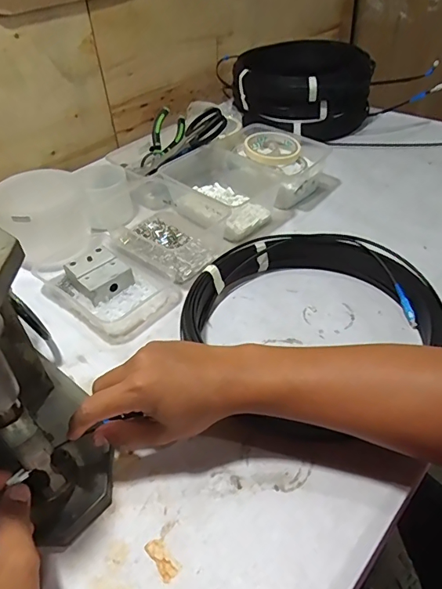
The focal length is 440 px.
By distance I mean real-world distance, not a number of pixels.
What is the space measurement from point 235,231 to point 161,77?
0.625 meters

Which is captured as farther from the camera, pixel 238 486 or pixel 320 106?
pixel 320 106

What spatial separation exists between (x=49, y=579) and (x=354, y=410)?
0.269 m

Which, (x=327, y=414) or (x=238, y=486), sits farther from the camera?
(x=238, y=486)

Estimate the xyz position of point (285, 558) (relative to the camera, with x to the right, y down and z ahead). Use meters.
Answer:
(0.050, 0.202, 0.339)

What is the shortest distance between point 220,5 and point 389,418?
1106 mm

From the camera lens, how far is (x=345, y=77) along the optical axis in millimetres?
891

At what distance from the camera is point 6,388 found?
29.9 cm

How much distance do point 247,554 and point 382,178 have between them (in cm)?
61.5

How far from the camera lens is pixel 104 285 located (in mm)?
562

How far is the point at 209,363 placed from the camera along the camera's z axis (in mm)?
365

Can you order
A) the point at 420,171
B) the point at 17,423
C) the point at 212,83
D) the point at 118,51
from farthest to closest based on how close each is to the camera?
the point at 212,83, the point at 118,51, the point at 420,171, the point at 17,423

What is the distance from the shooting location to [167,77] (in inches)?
42.38

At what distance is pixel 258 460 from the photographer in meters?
0.402

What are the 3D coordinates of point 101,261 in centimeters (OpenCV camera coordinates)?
(-16.0, -4.3, 59.1)

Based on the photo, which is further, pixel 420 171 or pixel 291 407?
pixel 420 171

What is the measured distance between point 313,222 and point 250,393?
1.265 ft

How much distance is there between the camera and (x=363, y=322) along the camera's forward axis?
20.37 inches

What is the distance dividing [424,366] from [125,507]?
27.3 cm

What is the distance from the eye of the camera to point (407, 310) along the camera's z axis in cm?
50.8

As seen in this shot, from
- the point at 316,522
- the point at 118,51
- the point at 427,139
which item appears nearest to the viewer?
the point at 316,522

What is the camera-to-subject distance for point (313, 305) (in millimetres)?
543

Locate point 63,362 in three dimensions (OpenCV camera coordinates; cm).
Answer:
(-18.2, 7.8, 50.9)
